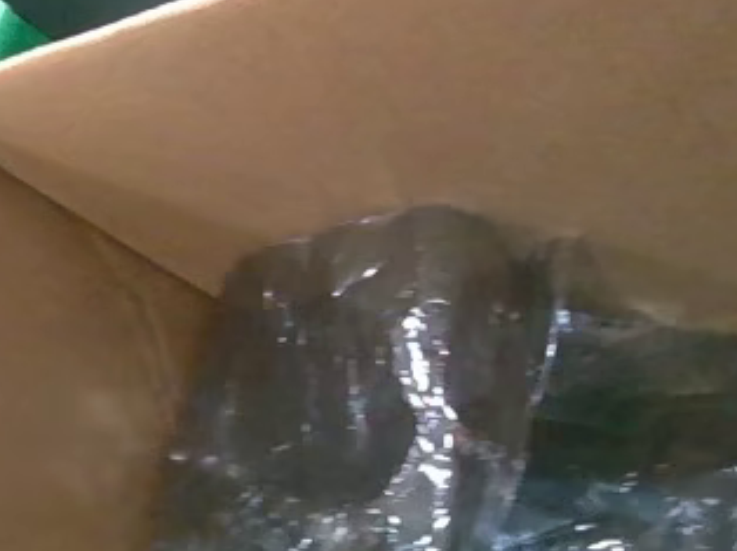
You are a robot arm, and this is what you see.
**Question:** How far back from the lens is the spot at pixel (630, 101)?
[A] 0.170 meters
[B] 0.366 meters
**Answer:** [A] 0.170 meters

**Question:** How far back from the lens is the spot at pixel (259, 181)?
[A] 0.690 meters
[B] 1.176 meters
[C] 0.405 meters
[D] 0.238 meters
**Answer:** [D] 0.238 meters

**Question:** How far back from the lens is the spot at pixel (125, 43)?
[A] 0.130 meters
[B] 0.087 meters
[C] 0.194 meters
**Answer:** [C] 0.194 meters

